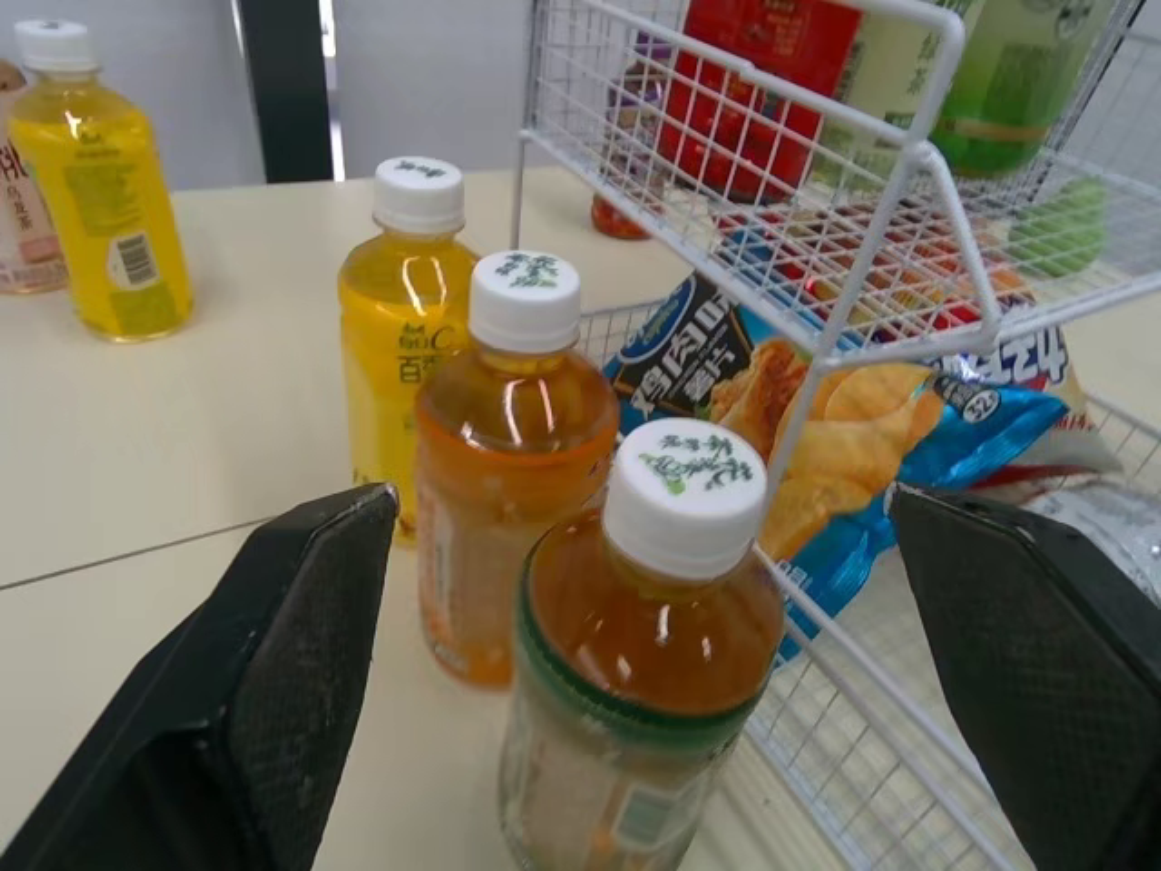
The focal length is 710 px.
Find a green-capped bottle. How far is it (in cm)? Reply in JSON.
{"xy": [650, 606], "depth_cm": 14.6}
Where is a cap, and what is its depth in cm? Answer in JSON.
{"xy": [686, 481], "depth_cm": 13.5}
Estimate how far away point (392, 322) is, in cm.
24.2
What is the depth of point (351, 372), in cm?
26.7
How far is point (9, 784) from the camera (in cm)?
21.5
